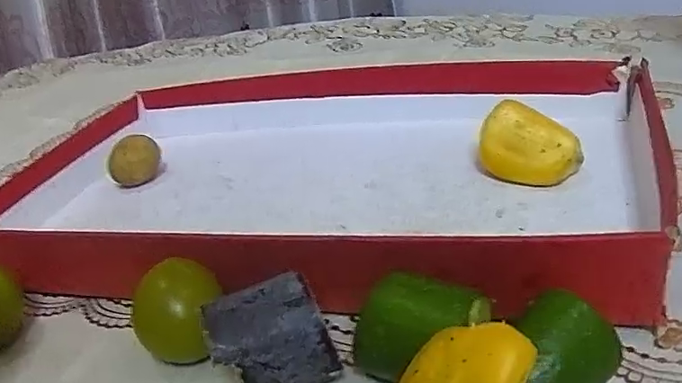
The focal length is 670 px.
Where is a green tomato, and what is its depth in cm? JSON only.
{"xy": [170, 298], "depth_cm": 20.9}
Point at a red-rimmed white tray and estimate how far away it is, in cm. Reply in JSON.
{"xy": [345, 177], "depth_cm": 32.9}
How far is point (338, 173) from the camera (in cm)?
33.5
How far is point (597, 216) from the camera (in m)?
0.274
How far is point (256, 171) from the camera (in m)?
0.346
